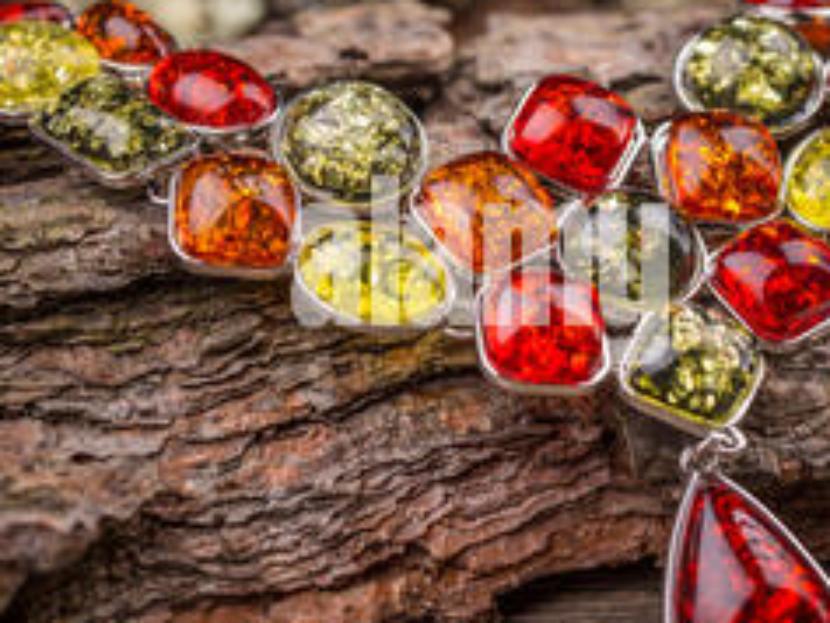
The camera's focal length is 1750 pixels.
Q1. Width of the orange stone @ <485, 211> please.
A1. approx. 1.1 centimeters

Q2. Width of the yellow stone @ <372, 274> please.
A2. approx. 0.9 centimeters

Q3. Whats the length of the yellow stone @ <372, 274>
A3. approx. 1.4 centimeters

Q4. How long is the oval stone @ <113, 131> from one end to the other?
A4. approx. 1.4 centimeters

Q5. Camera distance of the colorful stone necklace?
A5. approx. 16.6 centimeters

